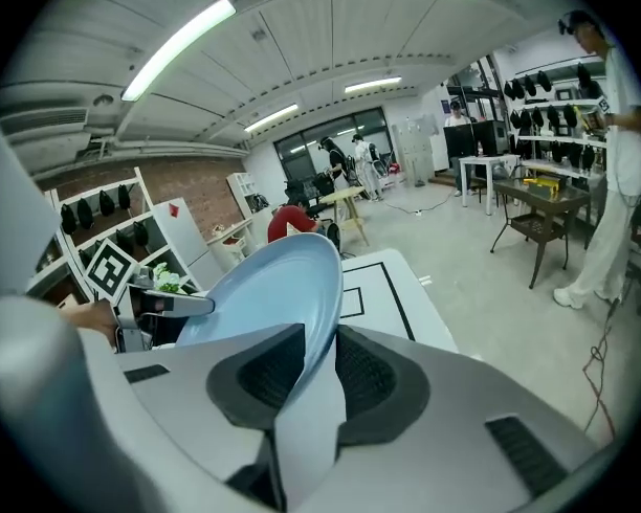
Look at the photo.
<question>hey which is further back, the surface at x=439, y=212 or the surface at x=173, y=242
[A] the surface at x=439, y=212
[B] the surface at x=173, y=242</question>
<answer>[A]</answer>
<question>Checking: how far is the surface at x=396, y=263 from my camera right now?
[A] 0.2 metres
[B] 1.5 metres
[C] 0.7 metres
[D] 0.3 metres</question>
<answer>[D]</answer>
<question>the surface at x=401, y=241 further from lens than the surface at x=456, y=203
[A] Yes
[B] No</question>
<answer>[B]</answer>
